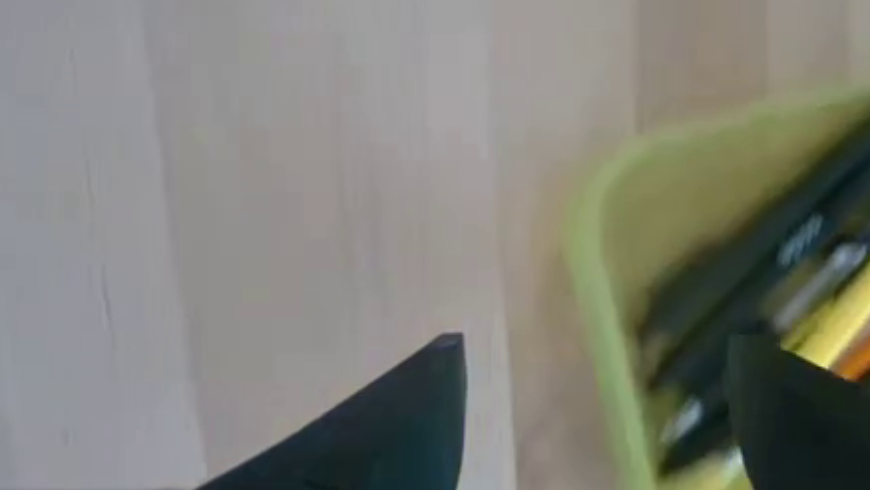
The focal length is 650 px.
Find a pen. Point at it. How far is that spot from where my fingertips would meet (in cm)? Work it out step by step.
Where the fingertips would meet: pixel (585, 372), depth ~ 10.9 cm
Pen: pixel (695, 289), depth ~ 20.7 cm
Ahead = object depth - fingertip depth = 20.7 - 10.9 = 9.8 cm
Right of the fingertips ~ 4.5 cm
Down from the fingertips ~ -1.0 cm
Straight-line distance = sqrt(ahead**2 + right**2 + down**2) = sqrt(9.8**2 + 4.5**2 + (-1.0)**2) = 10.8 cm
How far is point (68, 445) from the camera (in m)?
0.171
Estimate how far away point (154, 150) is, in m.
0.166
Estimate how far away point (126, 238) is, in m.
0.167
